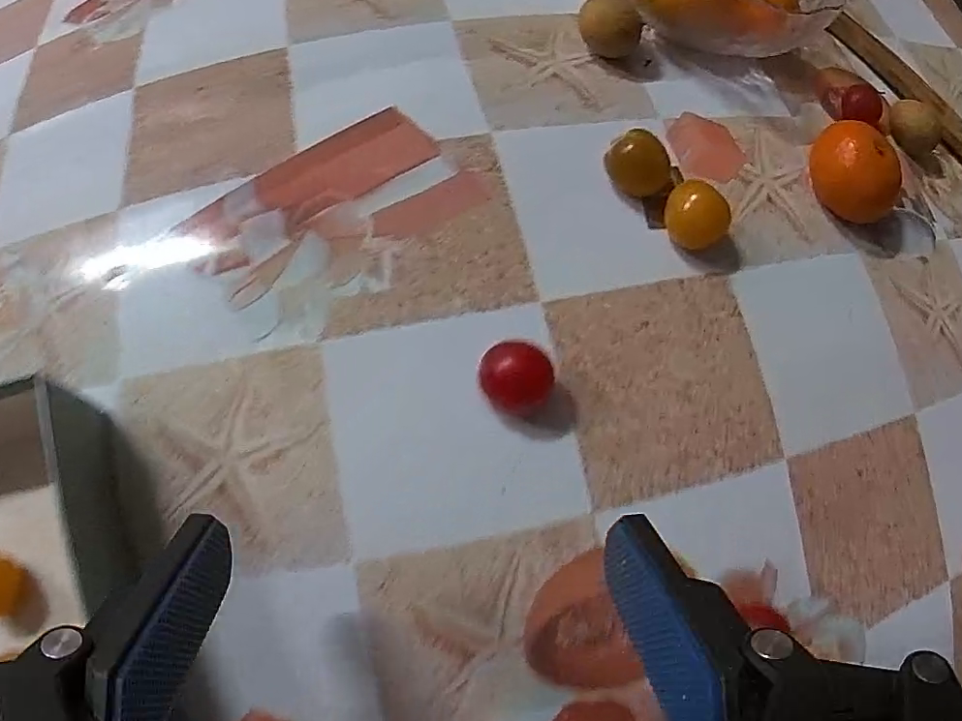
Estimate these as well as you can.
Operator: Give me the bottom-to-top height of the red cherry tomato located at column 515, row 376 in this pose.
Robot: 1.6 centimetres
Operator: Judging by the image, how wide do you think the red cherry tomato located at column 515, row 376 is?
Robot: 1.9 centimetres
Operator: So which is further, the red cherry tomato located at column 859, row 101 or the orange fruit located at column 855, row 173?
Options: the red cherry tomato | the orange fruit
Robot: the red cherry tomato
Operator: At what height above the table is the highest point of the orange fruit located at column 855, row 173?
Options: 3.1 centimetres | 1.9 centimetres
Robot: 3.1 centimetres
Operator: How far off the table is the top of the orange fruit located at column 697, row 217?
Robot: 1.8 centimetres
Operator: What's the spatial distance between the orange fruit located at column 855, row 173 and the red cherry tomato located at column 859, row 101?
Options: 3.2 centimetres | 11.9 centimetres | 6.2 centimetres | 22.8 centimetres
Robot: 6.2 centimetres
